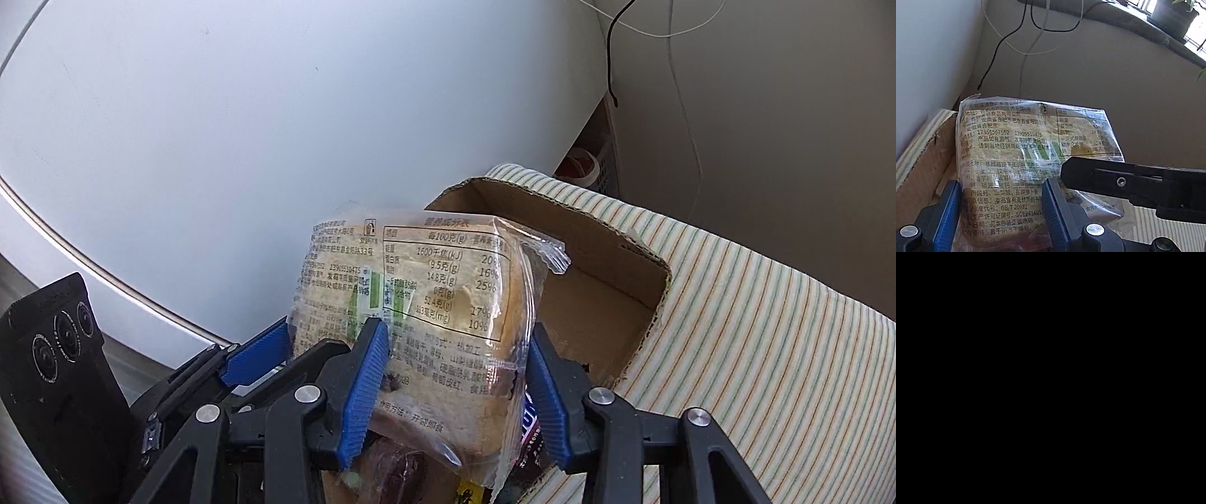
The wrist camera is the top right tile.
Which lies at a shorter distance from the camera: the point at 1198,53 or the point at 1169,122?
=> The point at 1198,53, by the look of it.
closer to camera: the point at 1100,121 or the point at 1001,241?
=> That's the point at 1001,241.
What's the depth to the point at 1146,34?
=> Roughly 57.1cm from the viewpoint.
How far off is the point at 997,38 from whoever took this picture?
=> Approximately 55.4cm.
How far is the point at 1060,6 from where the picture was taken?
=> Estimated at 52.1cm.
